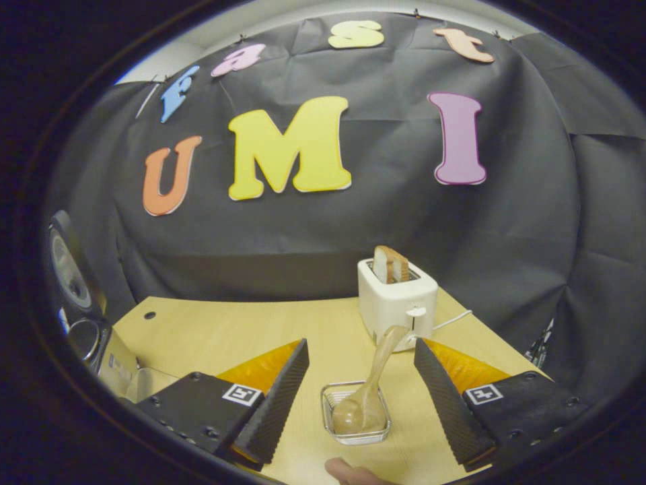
* **distance from the spot at (511, 340) to the spot at (407, 412) (inches):** 24.0
* **distance from the spot at (348, 170) to the spot at (286, 105) (inches):** 12.1
* **distance from the spot at (410, 382) to the spot at (221, 337) (inches):** 17.8
* **further back: the spot at (286, 105) or the spot at (407, 412):** spot at (286, 105)
* **the spot at (410, 382)/the spot at (221, 337) closer to camera:** spot at (410, 382)
* **the spot at (511, 340) depth (from camera) (inches):** 19.2
* **the spot at (348, 170) range from camera (inches):** 20.7
